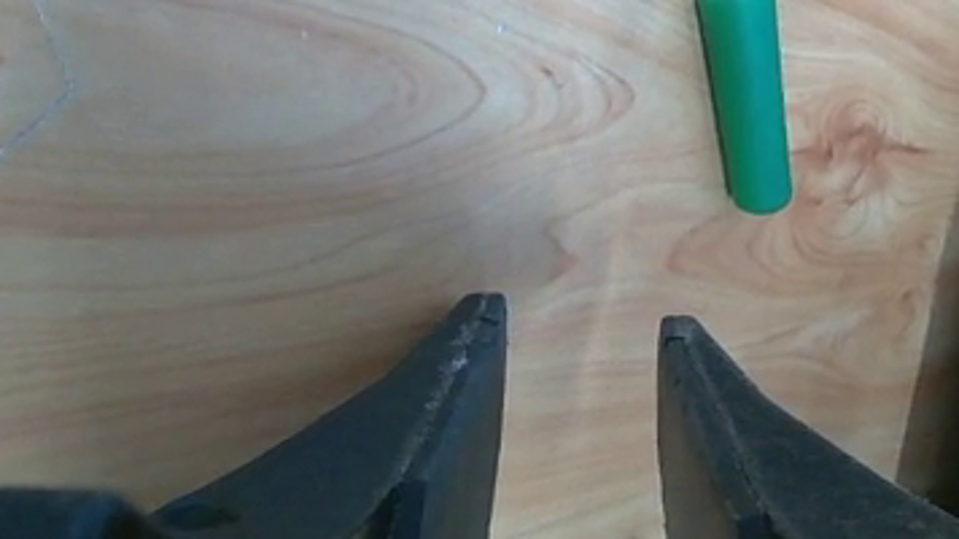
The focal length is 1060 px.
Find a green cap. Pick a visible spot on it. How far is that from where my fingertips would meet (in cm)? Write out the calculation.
Where the fingertips would meet: pixel (571, 329), depth ≈ 14.9 cm
Green cap: pixel (736, 20), depth ≈ 16.9 cm
Ahead = object depth - fingertip depth = 16.9 - 14.9 = 2.0 cm
Right of the fingertips ≈ 2.6 cm
Down from the fingertips ≈ -4.7 cm
Distance = √(ahead² + right² + down²) = √(2.0² + 2.6² + (-4.7)²) = 5.7 cm
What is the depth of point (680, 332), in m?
0.130
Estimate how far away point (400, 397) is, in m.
0.105
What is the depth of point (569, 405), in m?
0.172
